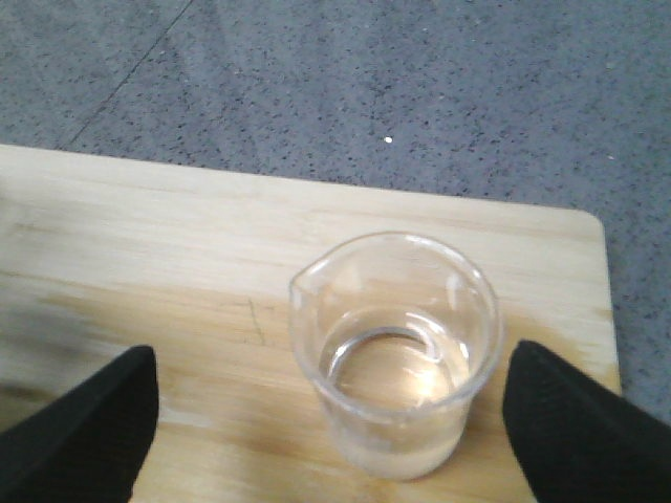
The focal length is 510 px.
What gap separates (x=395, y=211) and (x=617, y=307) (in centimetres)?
9.4

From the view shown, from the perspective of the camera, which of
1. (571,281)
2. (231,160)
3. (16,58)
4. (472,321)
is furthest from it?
(16,58)

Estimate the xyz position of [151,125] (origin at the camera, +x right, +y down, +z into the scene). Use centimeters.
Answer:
(-10.8, -6.6, 29.7)

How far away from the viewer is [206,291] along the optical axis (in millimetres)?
199

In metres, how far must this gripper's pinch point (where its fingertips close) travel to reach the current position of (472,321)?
0.043

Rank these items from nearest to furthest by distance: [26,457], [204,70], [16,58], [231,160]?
[26,457]
[231,160]
[204,70]
[16,58]

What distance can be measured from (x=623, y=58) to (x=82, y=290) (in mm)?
314

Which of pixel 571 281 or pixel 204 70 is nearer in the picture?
pixel 571 281

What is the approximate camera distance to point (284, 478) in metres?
0.155

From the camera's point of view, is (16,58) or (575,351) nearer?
(575,351)

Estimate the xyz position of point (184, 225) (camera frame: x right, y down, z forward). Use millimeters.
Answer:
(-67, -6, 222)

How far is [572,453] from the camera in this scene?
0.297 feet

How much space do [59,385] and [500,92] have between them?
25.8cm

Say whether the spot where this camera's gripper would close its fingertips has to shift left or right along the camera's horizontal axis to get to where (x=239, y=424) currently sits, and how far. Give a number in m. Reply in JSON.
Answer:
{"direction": "left", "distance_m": 0.033}

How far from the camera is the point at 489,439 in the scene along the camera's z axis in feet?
0.515

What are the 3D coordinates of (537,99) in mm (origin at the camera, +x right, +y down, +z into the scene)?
(110, -79, 288)

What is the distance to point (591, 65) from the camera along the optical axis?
30.3 cm

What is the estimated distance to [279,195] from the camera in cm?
22.9

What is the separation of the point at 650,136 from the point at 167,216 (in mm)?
239

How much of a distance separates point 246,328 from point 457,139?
0.503 feet

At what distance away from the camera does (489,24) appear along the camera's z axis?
339 millimetres

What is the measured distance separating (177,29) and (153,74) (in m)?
0.053

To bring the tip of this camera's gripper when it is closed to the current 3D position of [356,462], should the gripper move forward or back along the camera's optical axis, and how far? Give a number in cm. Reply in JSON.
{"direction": "forward", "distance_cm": 3.5}

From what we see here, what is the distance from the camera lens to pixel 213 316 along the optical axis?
0.192 m

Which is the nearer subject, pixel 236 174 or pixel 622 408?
pixel 622 408

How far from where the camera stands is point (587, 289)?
18.8 cm

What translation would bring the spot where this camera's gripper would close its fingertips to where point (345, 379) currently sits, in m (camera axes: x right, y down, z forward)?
(0.001, 0.015, 0.055)
